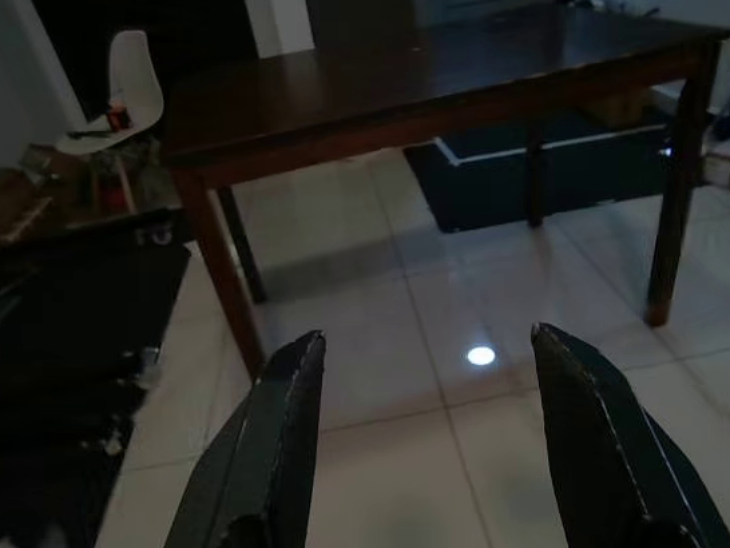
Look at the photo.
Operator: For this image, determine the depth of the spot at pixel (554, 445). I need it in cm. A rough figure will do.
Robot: About 10 centimeters
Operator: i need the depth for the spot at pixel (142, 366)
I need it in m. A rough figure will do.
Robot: About 1.23 meters
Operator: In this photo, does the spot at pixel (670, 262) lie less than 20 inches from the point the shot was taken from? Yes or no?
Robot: No
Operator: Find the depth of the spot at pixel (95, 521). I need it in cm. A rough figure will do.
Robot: About 97 centimeters
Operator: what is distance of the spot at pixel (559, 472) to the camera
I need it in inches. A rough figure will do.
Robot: About 4 inches
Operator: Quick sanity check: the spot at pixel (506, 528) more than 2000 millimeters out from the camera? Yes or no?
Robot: No
